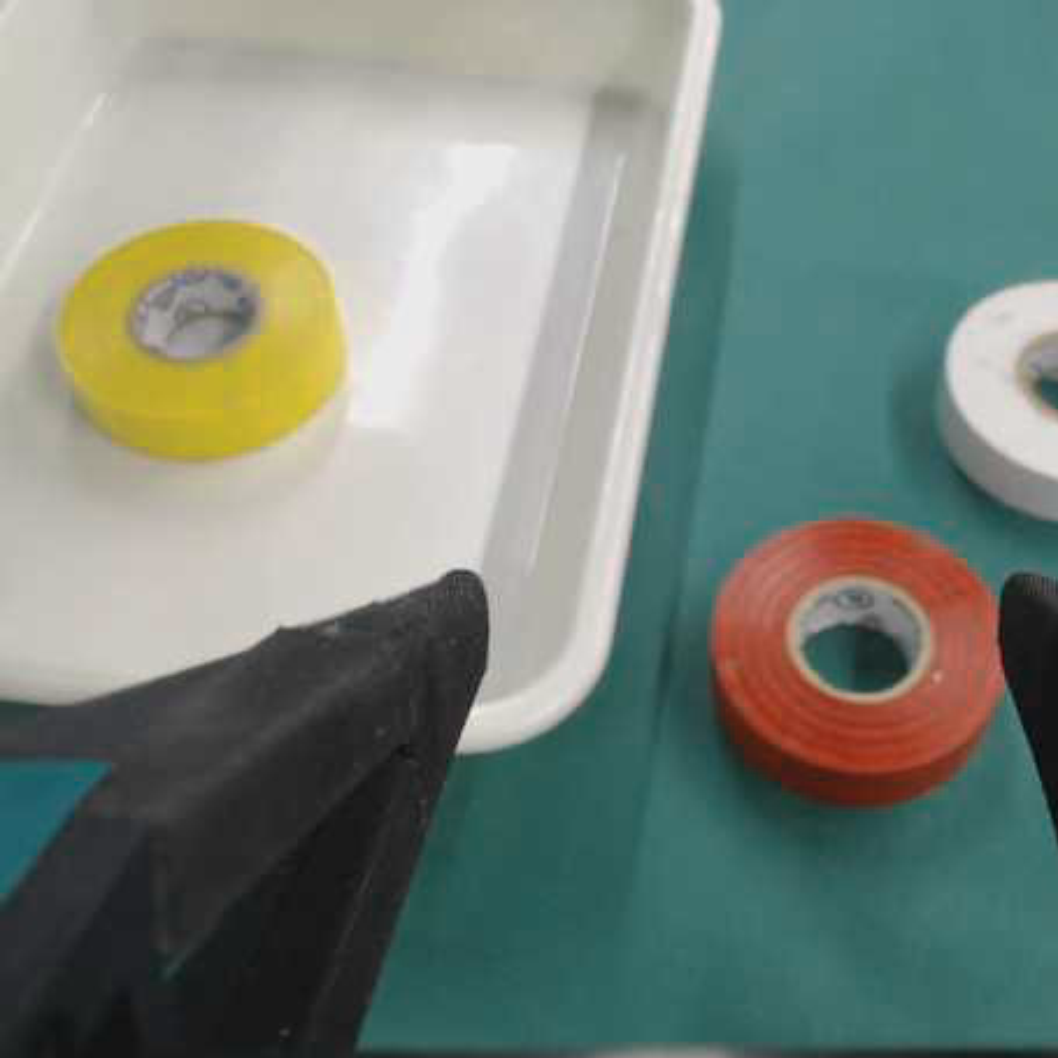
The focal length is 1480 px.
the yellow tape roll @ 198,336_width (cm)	7
